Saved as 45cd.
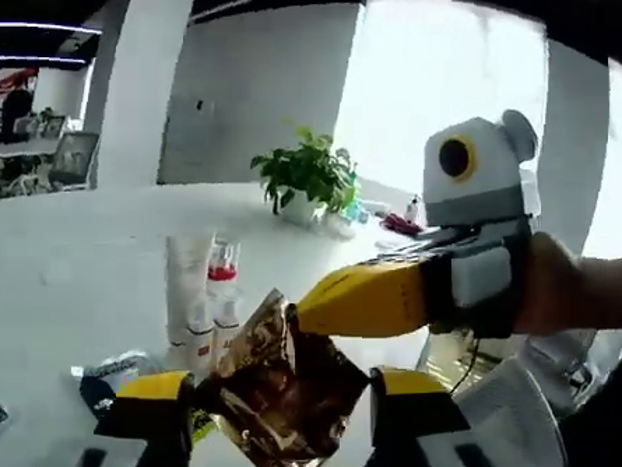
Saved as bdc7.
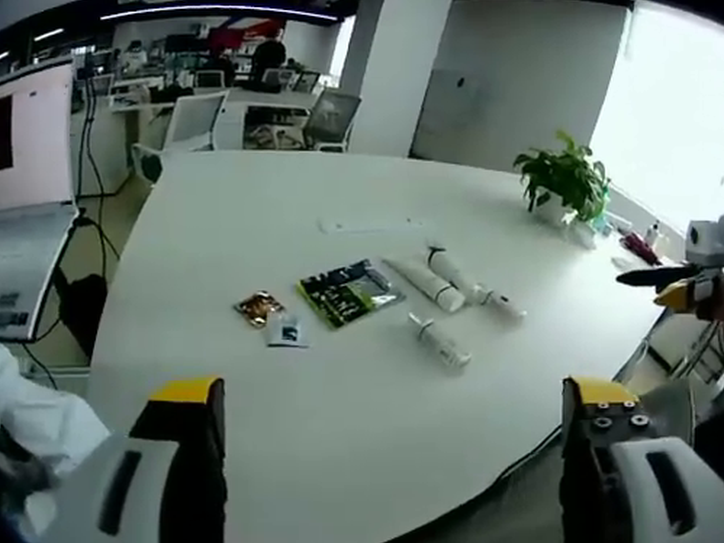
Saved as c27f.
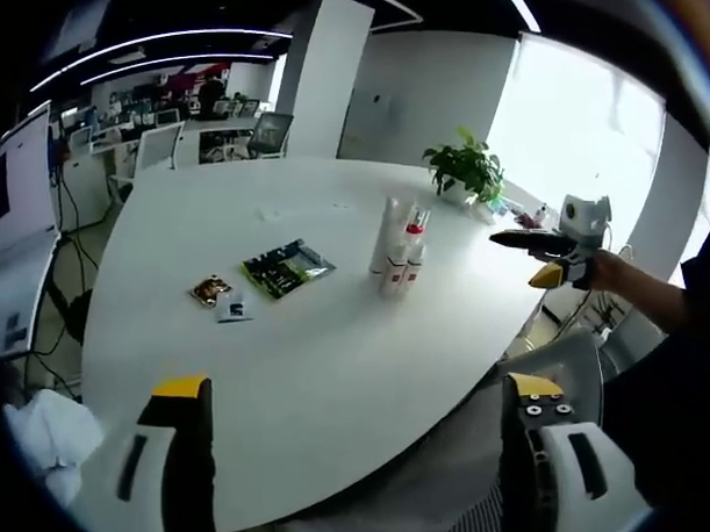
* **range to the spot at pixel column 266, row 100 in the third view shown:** 4670 millimetres
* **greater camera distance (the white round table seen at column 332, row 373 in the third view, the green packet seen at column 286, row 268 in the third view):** the green packet
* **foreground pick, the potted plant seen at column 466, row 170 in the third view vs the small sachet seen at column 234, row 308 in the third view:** the small sachet
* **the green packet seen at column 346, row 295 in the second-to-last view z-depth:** 511 millimetres
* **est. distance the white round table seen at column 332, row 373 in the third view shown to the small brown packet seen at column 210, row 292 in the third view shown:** 248 millimetres
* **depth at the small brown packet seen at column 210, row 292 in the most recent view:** 371 millimetres
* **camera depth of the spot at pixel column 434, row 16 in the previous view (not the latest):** 2199 millimetres
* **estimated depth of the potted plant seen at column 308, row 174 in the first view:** 1018 millimetres
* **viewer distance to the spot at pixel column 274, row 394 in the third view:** 269 millimetres
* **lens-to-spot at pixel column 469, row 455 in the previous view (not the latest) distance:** 310 millimetres
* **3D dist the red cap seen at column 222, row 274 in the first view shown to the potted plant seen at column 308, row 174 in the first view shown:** 725 millimetres
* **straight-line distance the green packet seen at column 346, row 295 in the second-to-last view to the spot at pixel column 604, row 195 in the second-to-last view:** 1109 millimetres
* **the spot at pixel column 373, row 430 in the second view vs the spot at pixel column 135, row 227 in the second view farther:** the spot at pixel column 135, row 227 in the second view
